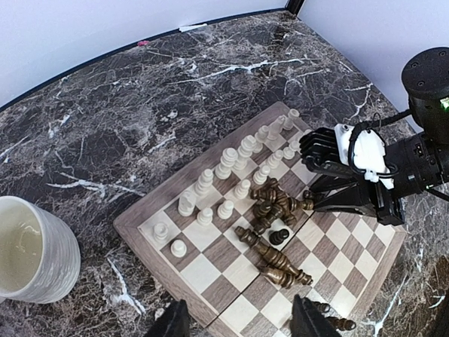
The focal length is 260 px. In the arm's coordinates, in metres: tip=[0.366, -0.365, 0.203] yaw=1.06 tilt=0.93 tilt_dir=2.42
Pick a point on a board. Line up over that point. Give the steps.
Board: pixel (345, 250)
Going straight down, the gripper lands at: (196, 304)
Gap right in the image ≈ 0.181 m
Gap up in the image ≈ 0.057 m
Image right, in the arm's axes = (cos(yaw), sin(yaw)) = (cos(1.06), sin(1.06)) = (0.489, 0.872)
Image up, in the arm's axes = (-sin(yaw), cos(yaw)) = (-0.872, 0.489)
Move = gap right * image right + gap up * image up = 0.181 * (0.489, 0.872) + 0.057 * (-0.872, 0.489) = (0.039, 0.186) m
Goal = tip + move = (0.366, -0.365) + (0.039, 0.186) = (0.405, -0.179) m
Distance to move = sqrt(0.039^2 + 0.186^2) = 0.190 m
Lined up to begin with (within 0.02 m)? 0.190 >= 0.02, so no
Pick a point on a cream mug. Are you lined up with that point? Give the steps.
Cream mug: pixel (44, 258)
Going straight down, the gripper lands at: (196, 304)
Gap right in the image ≈ -0.134 m
Gap up in the image ≈ 0.022 m
Image right, in the arm's axes = (cos(yaw), sin(yaw)) = (cos(1.06), sin(1.06)) = (0.489, 0.872)
Image up, in the arm's axes = (-sin(yaw), cos(yaw)) = (-0.872, 0.489)
Move = gap right * image right + gap up * image up = -0.134 * (0.489, 0.872) + 0.022 * (-0.872, 0.489) = (-0.085, -0.106) m
Goal = tip + move = (0.366, -0.365) + (-0.085, -0.106) = (0.281, -0.471) m
Distance to move = sqrt((-0.085)^2 + (-0.106)^2) = 0.136 m
Lined up (within 0.02 m)? 0.136 >= 0.02, so no
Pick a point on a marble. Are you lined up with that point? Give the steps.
Marble: pixel (96, 139)
Going straight down, the gripper lands at: (196, 304)
Gap right in the image ≈ -0.142 m
Gap up in the image ≈ 0.191 m
Image right, in the arm's axes = (cos(yaw), sin(yaw)) = (cos(1.06), sin(1.06)) = (0.489, 0.872)
Image up, in the arm's axes = (-sin(yaw), cos(yaw)) = (-0.872, 0.489)
Move = gap right * image right + gap up * image up = -0.142 * (0.489, 0.872) + 0.191 * (-0.872, 0.489) = (-0.236, -0.030) m
Goal = tip + move = (0.366, -0.365) + (-0.236, -0.030) = (0.130, -0.395) m
Distance to move = sqrt((-0.236)^2 + (-0.030)^2) = 0.238 m
Lined up (within 0.02 m)? 0.238 >= 0.02, so no
